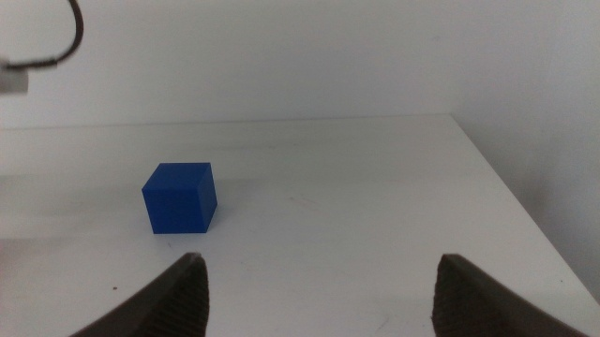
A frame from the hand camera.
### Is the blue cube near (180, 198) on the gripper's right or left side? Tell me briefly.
To grasp the blue cube near (180, 198), the jaws have to slide left.

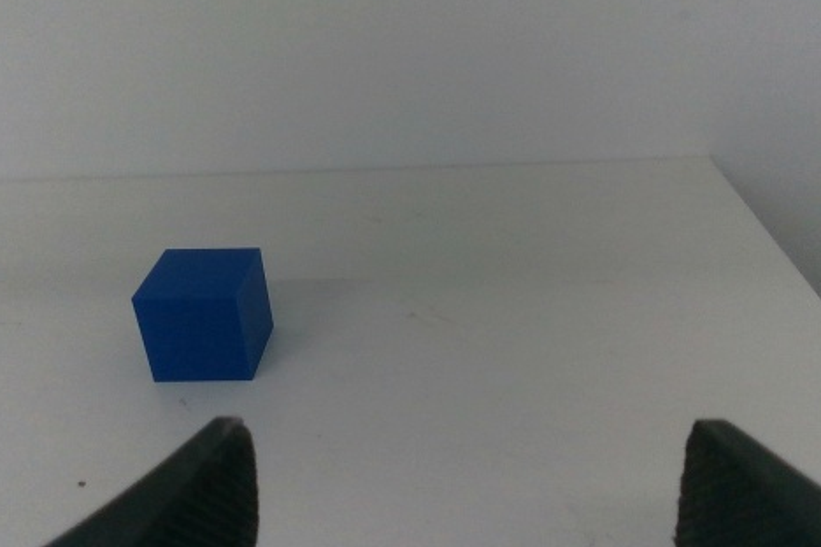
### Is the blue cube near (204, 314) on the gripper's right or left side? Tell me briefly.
To grasp the blue cube near (204, 314), the jaws have to slide left.

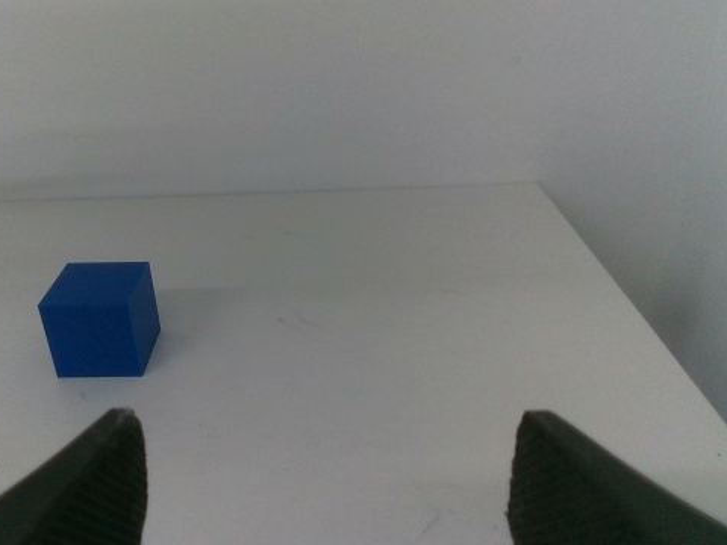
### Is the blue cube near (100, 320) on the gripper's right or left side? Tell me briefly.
To grasp the blue cube near (100, 320), the jaws have to slide left.

